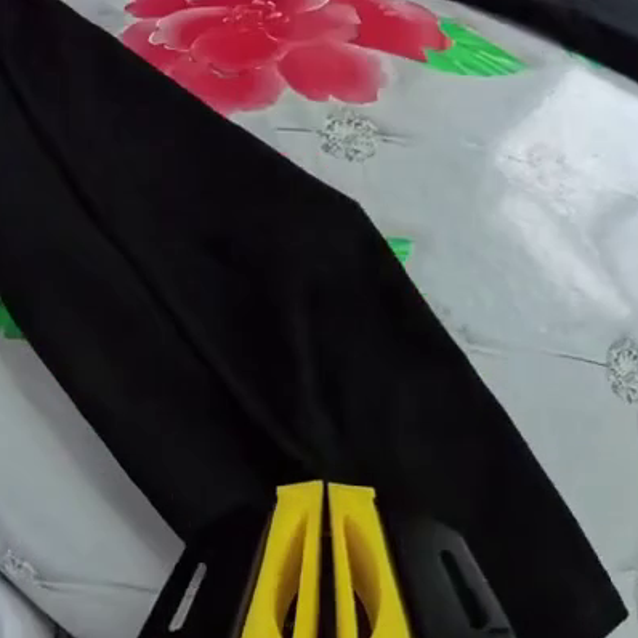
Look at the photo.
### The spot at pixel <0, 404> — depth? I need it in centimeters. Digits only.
17.4

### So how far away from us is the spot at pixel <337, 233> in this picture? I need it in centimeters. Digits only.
20.2

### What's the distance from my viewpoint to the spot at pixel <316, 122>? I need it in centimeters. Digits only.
23.4

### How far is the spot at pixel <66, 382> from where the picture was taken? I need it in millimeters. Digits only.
168

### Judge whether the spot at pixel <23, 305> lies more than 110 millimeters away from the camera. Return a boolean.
True

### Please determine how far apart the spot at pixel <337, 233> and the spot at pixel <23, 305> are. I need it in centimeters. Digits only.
13.8

